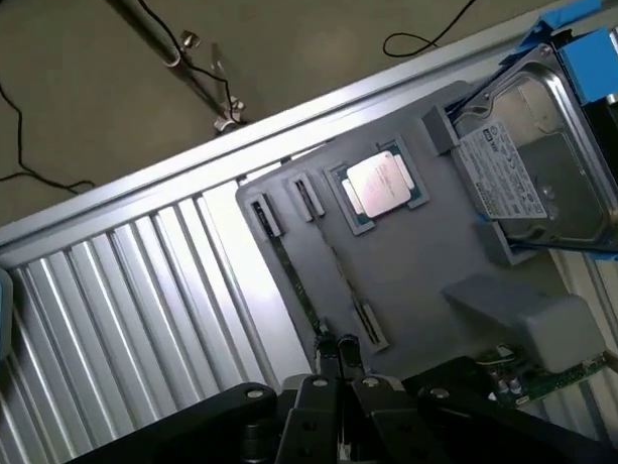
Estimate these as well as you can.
Operator: dist the white label located at (501,172) to the square silver processor located at (379,184)?
Robot: ~86 millimeters
Operator: Which of the spot at pixel (605,279) or the white label located at (501,172) is the shorter distance from the camera?
Robot: The closer one is the white label located at (501,172).
Operator: Between the square silver processor located at (379,184) and the spot at pixel (274,73), which is further from where the shot was taken?
Robot: The spot at pixel (274,73) lies farther out.
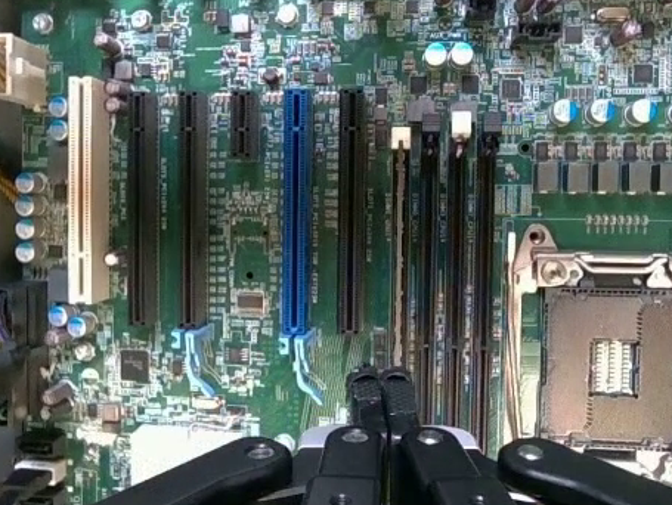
Operator: dist the spot at pixel (0,158) to the empty processor socket located at (613,359)?
Robot: ~244 millimeters
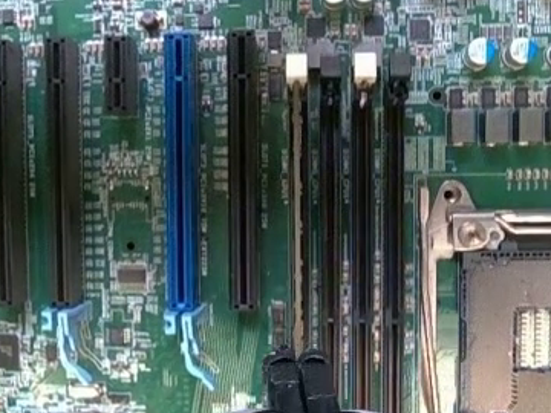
Operator: dist the spot at pixel (541,71) to the empty processor socket located at (541,326)?
Robot: ~82 millimeters
